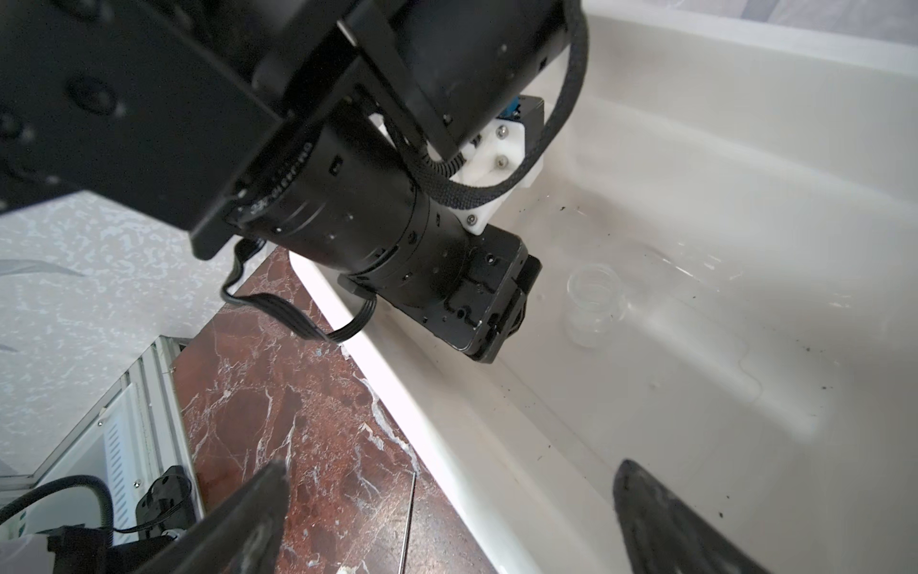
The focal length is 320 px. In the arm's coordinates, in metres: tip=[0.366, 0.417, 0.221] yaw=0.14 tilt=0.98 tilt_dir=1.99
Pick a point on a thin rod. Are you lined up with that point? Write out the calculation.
Thin rod: pixel (408, 522)
Going straight down, the gripper lands at: (478, 469)
Error right in the picture ≈ -0.119 m
Error up in the picture ≈ -0.044 m
Picture right, in the arm's axes = (cos(yaw), sin(yaw)) = (cos(0.14), sin(0.14)) = (0.990, 0.140)
Picture up, in the arm's axes = (-sin(yaw), cos(yaw)) = (-0.140, 0.990)
Move = error right · picture right + error up · picture up = -0.119 · (0.990, 0.140) + (-0.044) · (-0.140, 0.990) = (-0.112, -0.060) m
Target = tip + move = (0.366, 0.417) + (-0.112, -0.060) = (0.254, 0.357) m
Length of the move = √((-0.112)² + (-0.060)²) = 0.127 m
Lined up (within 0.02 m)? 0.127 ≥ 0.02, so no
